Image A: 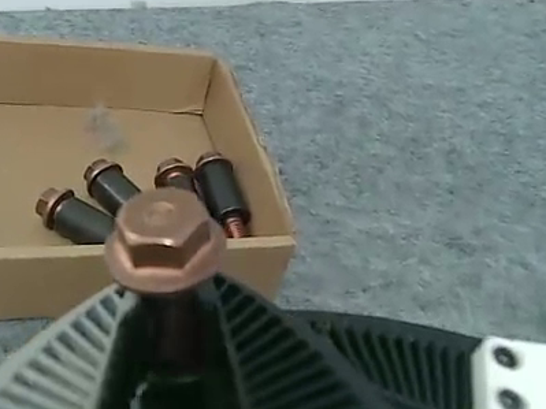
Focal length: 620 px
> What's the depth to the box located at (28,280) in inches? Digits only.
9.3
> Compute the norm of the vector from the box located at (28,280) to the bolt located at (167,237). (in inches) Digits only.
6.0
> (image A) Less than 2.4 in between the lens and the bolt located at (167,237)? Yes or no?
no
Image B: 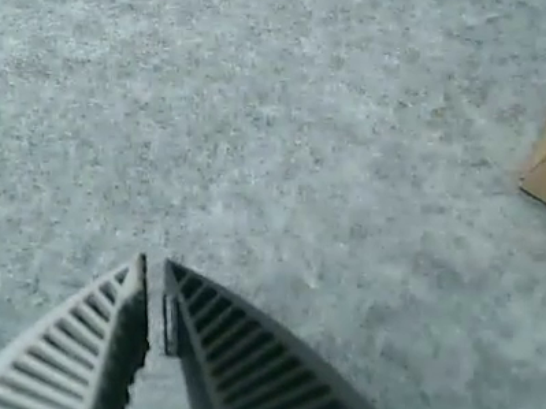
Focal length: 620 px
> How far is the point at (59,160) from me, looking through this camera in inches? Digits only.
7.6
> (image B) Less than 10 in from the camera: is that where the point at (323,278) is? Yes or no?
yes
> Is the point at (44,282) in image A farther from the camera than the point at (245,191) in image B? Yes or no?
yes
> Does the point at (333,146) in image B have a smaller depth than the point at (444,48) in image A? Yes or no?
yes
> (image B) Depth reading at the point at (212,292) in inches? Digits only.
4.7
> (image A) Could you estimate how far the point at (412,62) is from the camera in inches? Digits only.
19.6
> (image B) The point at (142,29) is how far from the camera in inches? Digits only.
8.8
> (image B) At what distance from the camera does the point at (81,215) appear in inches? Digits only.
7.3
